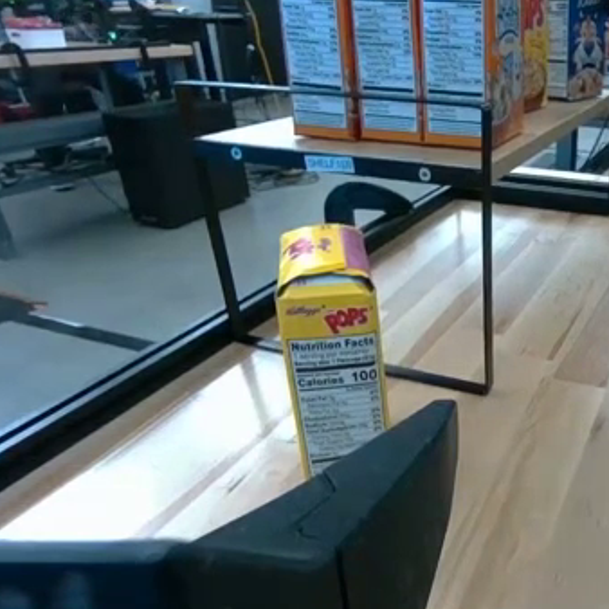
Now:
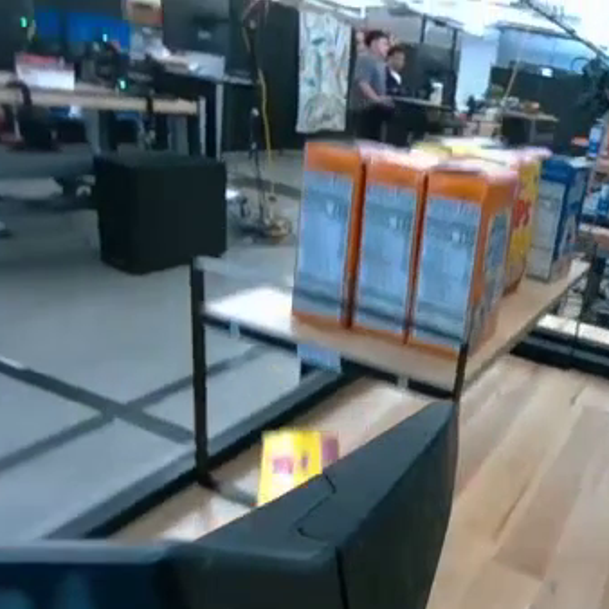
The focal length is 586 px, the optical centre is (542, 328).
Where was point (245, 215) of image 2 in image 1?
hidden
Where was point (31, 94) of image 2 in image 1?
[25, 55]
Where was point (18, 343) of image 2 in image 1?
[73, 305]
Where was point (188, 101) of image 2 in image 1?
[181, 45]
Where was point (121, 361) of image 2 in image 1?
[171, 310]
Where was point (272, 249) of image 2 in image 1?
[293, 187]
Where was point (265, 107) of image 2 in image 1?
[260, 40]
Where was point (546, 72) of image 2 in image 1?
out of view
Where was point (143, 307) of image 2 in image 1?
[181, 258]
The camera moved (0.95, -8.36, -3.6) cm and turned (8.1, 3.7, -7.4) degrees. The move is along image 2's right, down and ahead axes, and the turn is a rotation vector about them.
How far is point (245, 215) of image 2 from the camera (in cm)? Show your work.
In image 1: hidden, so can't triangulate
Depth by eye: about 404.2 cm
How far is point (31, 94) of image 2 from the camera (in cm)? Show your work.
In image 1: (25, 55)
Lens distortion: too large to triangulate
Depth by eye: about 265.5 cm
